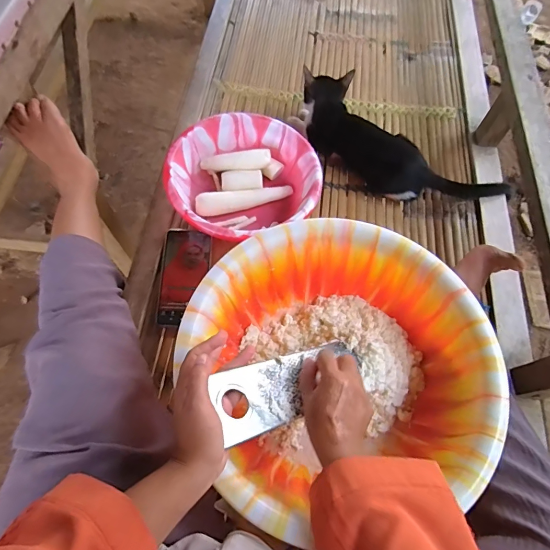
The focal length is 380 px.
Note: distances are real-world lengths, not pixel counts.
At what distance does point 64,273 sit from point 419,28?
996 mm

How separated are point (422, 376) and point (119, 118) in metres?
1.394

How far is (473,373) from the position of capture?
479mm

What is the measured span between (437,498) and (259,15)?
1.060 metres

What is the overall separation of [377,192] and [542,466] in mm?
499

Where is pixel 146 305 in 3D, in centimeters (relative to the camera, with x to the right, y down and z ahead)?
(-20.4, 4.8, 60.6)

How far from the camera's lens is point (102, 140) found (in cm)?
143.4

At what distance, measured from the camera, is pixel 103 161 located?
132.1 cm

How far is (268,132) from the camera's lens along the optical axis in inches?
27.90

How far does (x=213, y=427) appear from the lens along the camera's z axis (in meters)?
0.356

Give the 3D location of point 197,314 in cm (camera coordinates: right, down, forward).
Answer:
(-9.6, 5.0, 47.6)

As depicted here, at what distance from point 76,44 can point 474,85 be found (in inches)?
32.38

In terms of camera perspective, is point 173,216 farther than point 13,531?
Yes

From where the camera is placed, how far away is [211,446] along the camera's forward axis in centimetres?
35.4

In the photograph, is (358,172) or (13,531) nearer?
(13,531)

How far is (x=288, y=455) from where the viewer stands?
0.526 meters

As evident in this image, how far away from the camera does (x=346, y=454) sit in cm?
38.3

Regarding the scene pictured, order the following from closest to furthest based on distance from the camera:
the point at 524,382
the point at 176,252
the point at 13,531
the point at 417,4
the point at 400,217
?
1. the point at 13,531
2. the point at 524,382
3. the point at 176,252
4. the point at 400,217
5. the point at 417,4

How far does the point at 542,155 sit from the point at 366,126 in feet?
0.954

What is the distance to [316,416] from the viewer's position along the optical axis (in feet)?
1.331

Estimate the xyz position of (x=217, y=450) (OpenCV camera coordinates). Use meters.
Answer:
(-0.054, 0.164, 0.358)

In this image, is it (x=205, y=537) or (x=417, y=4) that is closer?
(x=205, y=537)

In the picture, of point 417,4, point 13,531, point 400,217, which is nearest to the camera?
point 13,531
